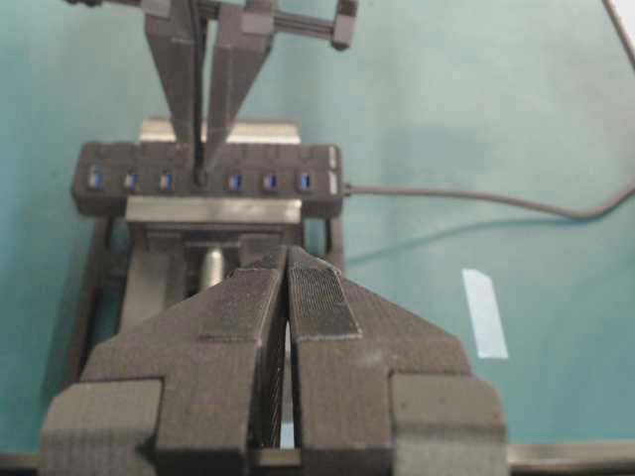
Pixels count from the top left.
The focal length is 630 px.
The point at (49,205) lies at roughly 42 centimetres from the camera.
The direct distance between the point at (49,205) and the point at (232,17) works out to 21 centimetres.
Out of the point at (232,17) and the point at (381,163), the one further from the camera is the point at (381,163).
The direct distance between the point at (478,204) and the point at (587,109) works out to 15 centimetres.
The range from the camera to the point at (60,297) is 38 centimetres.
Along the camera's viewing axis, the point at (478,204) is 44 centimetres out.
